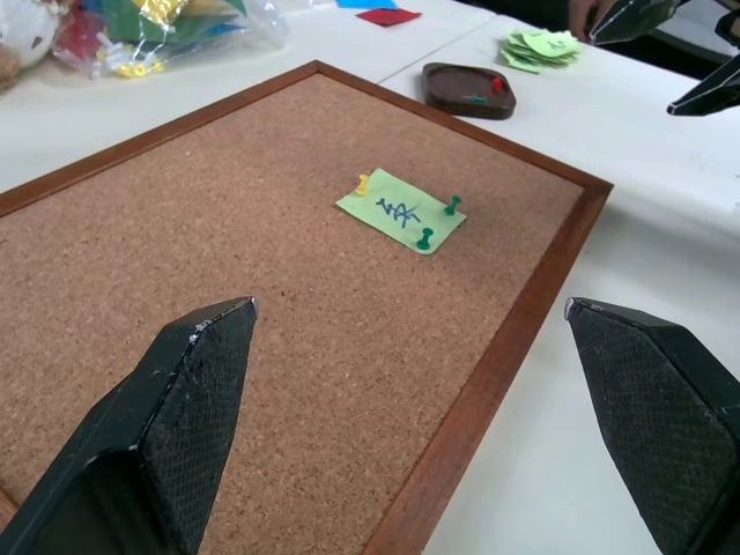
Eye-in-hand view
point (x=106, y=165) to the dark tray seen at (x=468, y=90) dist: 12.8 inches
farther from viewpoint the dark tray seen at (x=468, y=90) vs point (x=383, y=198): the dark tray seen at (x=468, y=90)
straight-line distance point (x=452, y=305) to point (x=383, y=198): 3.8 inches
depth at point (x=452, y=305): 9.9 inches
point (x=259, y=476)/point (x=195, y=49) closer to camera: point (x=259, y=476)
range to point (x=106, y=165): 11.4 inches
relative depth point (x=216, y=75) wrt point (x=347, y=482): 9.6 inches
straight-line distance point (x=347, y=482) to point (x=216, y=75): 15.3 inches
